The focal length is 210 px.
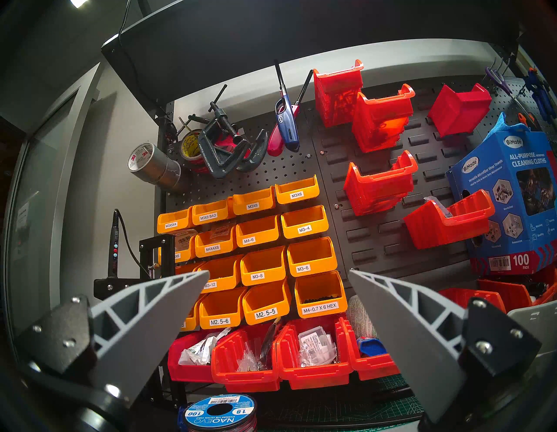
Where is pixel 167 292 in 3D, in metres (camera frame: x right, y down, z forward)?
(-0.043, 0.030, 0.078)

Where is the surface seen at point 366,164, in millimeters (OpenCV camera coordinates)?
(220, -128, 512)

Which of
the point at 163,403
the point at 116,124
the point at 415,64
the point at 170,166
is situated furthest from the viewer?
the point at 116,124

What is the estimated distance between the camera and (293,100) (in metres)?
0.76

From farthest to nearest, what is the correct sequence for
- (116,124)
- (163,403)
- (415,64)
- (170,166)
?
(116,124), (415,64), (170,166), (163,403)

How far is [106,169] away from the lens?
2.927ft

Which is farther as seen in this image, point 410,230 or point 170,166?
point 170,166

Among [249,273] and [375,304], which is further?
[249,273]

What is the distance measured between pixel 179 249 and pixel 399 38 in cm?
92.6

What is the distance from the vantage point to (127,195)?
32.04 inches

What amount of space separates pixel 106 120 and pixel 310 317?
4.559 ft

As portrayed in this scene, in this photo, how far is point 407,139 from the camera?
20.04 inches

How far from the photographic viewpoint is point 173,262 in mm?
426

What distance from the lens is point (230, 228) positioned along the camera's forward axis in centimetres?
48.2

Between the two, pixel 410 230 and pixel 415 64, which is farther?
pixel 415 64

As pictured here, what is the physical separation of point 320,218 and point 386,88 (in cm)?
45.5

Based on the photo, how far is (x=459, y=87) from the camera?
51.8cm

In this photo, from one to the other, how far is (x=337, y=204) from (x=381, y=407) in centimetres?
40.6

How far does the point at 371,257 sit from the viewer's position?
0.46 meters

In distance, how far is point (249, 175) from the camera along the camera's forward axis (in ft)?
1.89

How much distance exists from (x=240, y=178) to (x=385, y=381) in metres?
0.57

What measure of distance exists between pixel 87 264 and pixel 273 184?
2.901 feet

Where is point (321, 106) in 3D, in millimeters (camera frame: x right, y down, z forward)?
(108, -270, 504)
